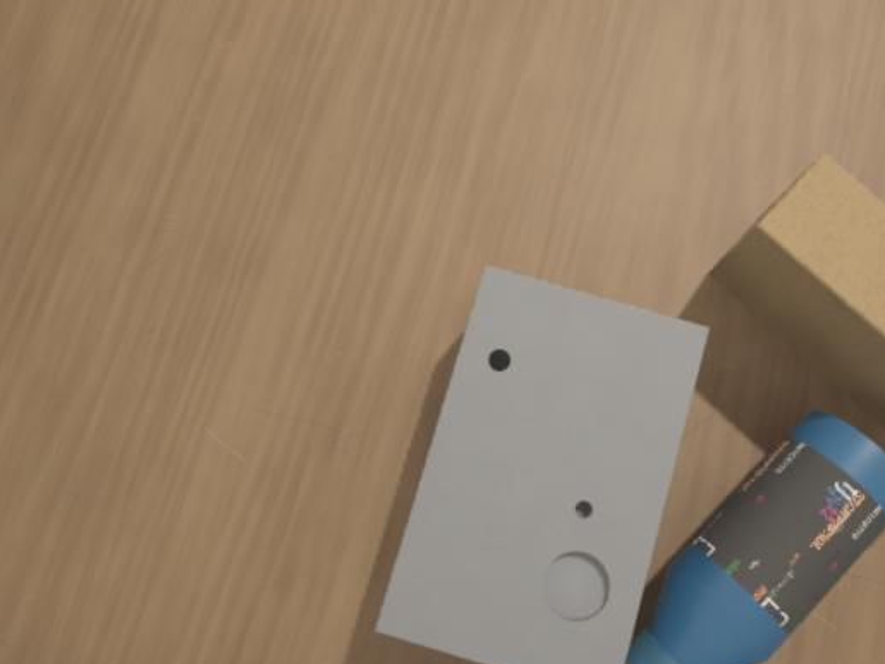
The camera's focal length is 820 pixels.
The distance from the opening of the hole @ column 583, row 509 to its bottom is 7 millimeters.
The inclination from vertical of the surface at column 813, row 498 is 71 deg.
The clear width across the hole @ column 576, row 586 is 22 millimeters.
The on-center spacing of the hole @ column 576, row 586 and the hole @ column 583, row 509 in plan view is 25 millimeters.
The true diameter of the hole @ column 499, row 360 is 8 millimeters.
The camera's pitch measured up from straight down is 10 deg.
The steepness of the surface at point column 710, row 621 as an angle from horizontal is 28 deg.
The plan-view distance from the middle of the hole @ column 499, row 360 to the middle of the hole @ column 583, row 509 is 58 millimeters.
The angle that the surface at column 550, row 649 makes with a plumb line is 90 deg.
